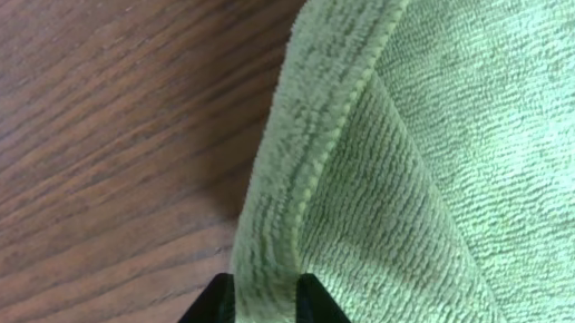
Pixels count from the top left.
3D distance between the spot at column 283, row 30 and the spot at column 457, row 88: 5.6 cm.
the spot at column 95, row 55 depth: 12.8 cm.
lens-to-spot at column 514, row 91 distance: 10.7 cm.
distance between the spot at column 461, row 106 and the spot at column 514, row 91: 1.4 cm.
distance from camera to the spot at column 461, row 106: 10.9 cm.
depth at the spot at column 283, row 30: 11.9 cm.
the spot at column 83, row 32 observed depth: 12.8 cm.
the spot at column 457, row 88 camera depth: 10.8 cm.
